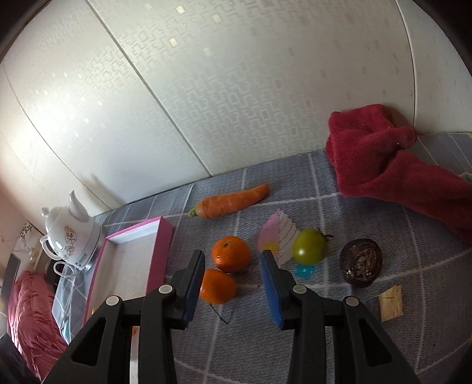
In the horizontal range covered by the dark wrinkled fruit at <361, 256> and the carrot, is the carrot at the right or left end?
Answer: left
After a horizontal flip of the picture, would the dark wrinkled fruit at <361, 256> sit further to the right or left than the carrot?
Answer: left
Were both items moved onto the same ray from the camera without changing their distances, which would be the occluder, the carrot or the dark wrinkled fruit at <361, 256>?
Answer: the dark wrinkled fruit
